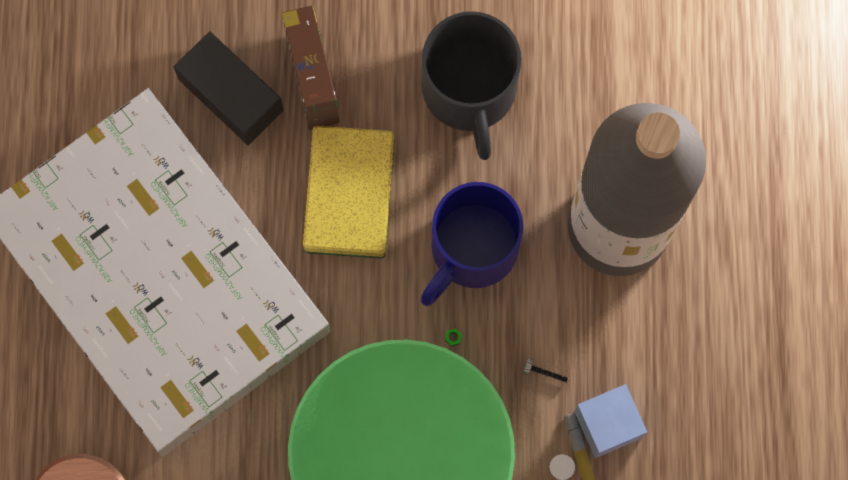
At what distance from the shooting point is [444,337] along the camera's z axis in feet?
6.017

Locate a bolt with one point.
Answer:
[543, 371]

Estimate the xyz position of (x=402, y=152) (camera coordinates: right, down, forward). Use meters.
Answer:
(-0.018, -0.075, 1.867)

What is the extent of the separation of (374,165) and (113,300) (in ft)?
0.809

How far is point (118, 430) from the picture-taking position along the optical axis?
5.960 feet

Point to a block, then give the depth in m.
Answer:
(228, 88), 1.834 m

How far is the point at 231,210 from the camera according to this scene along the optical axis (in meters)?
1.815

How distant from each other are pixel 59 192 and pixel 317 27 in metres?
0.256

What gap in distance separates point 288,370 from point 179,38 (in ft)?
1.009

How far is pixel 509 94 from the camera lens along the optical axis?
1.814 m

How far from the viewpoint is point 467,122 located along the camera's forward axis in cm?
184.4

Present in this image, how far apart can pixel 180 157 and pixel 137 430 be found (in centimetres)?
23.2

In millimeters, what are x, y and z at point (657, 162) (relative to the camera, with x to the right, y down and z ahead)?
(169, -56, 1571)

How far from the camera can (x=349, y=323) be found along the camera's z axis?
1.836 meters

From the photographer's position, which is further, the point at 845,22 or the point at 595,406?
the point at 845,22

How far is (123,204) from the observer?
71.49 inches

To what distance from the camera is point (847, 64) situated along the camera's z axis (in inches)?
74.21
